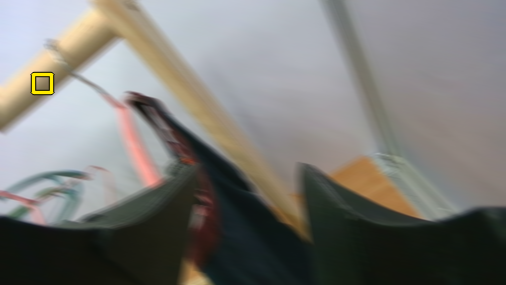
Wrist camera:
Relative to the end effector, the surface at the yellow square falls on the left.
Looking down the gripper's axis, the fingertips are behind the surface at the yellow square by 101 millimetres.
